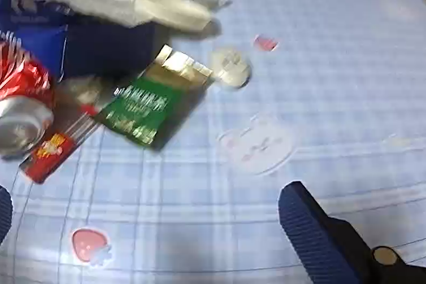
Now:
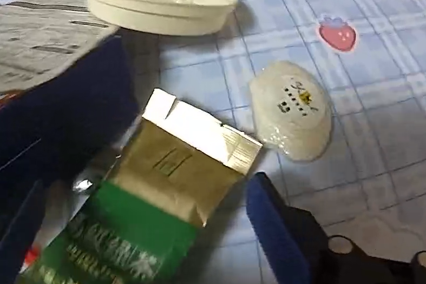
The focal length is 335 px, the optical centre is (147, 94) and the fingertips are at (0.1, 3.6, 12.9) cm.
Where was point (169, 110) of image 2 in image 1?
[169, 55]
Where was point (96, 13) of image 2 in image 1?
[142, 9]
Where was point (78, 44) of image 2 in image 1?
[137, 19]
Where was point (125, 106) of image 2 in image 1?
[149, 54]
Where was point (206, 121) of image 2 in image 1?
[188, 61]
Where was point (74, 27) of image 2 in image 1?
[133, 12]
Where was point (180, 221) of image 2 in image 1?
[175, 89]
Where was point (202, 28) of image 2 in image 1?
[193, 27]
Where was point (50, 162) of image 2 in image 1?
[103, 70]
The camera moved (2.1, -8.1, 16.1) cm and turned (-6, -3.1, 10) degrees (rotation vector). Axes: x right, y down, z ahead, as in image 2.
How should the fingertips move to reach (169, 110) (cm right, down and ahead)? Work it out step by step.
Same point in image 1: (169, 55)
Lens distortion: small
Corrected for the turn = (169, 55) rotated by (6, 3.1, -10) degrees = (177, 14)
Shift in y = 14 - 110 = -96 px
Pixels from centre = 14 - 94 = -80 px
Depth = (focal length · move down - pixels from centre · move ahead) / shift = (335 · (-8.1) - (-80) · 16.1) / (-96) = (-2713.5 - (-1288)) / (-96) = -1425.5 / (-96) = 14.8 cm
Right of the camera = (x - centre x) · depth / focal length = (169 - 147) · 14.8 / 335 = 1.0 cm
Down from the camera = (y - centre y) · depth / focal length = (110 - 94) · 14.8 / 335 = 0.7 cm
Offset = (right, down, depth) - fingertips = (1.0, 0.7, 14.8) - (0.1, 3.6, 12.9) = (0.9, -2.9, 1.9) cm
Between the fingers? no
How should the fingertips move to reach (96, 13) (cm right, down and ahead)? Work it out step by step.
Same point in image 1: (142, 9)
Lens distortion: small
Corrected for the turn = (142, 9) rotated by (6, 3.1, -10) degrees = (142, -29)
Shift in x = 142 - 96 = 46 px
Pixels from centre = 142 - 147 = -5 px
Depth = (focal length · move right - pixels from centre · move ahead) / shift = (335 · 2.1 - (-5) · 16.1) / 46 = (703.5 - (-80.5)) / 46 = 784 / 46 = 17.0 cm
Right of the camera = (x - centre x) · depth / focal length = (96 - 147) · 17.0 / 335 = -2.6 cm
Down from the camera = (y - centre y) · depth / focal length = (13 - 94) · 17.0 / 335 = -4.1 cm
Offset = (right, down, depth) - fingertips = (-2.6, -4.1, 17.0) - (0.1, 3.6, 12.9) = (-2.7, -7.7, 4.1) cm
Between the fingers? no
